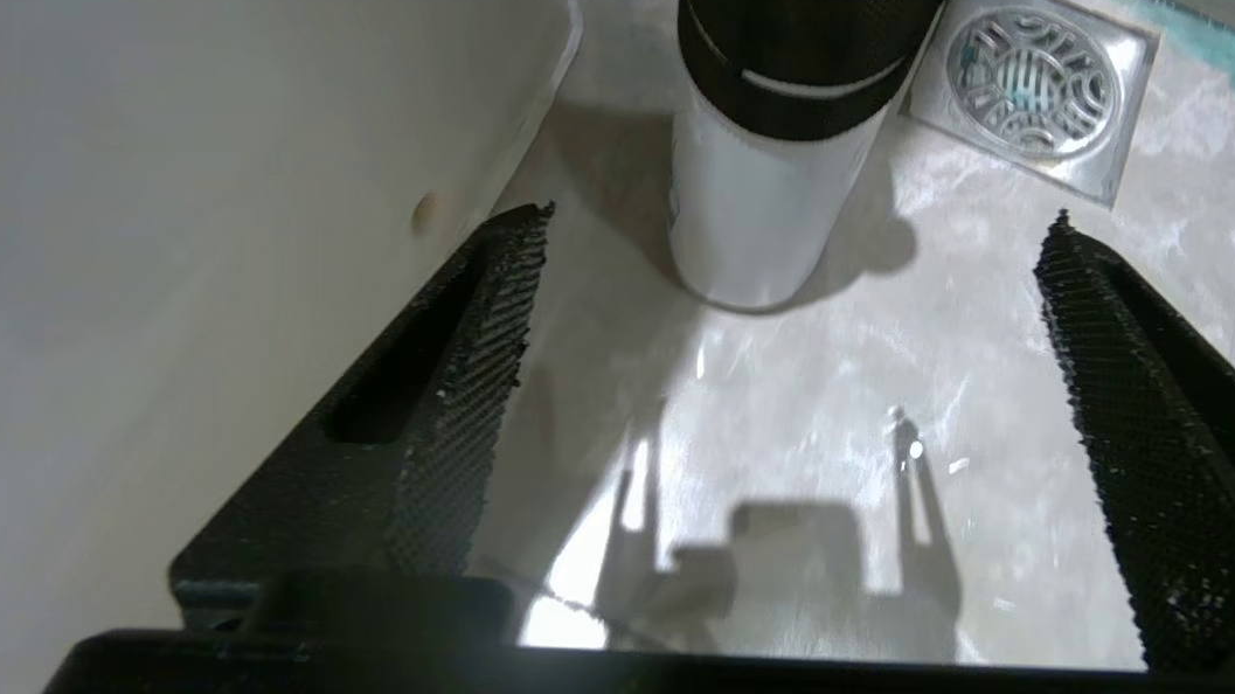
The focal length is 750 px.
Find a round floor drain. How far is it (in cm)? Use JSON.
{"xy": [1031, 70], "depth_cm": 37.3}
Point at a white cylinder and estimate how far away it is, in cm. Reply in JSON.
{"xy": [761, 187], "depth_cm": 20.7}
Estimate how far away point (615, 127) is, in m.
0.341
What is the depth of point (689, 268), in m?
0.291
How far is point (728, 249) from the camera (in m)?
0.252
